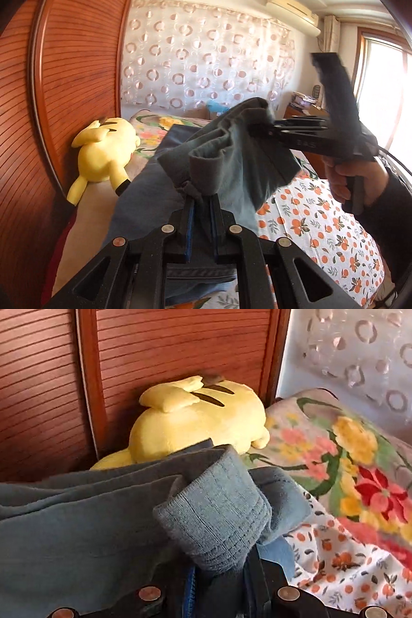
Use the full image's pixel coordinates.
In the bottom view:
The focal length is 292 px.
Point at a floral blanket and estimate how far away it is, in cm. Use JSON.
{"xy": [406, 502], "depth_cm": 67.1}
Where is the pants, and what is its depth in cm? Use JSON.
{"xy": [71, 535], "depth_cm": 13.1}
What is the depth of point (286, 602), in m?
0.071
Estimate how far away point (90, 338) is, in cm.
51.8
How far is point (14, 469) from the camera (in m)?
0.545
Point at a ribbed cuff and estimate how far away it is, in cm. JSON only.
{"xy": [220, 516], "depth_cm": 9.5}
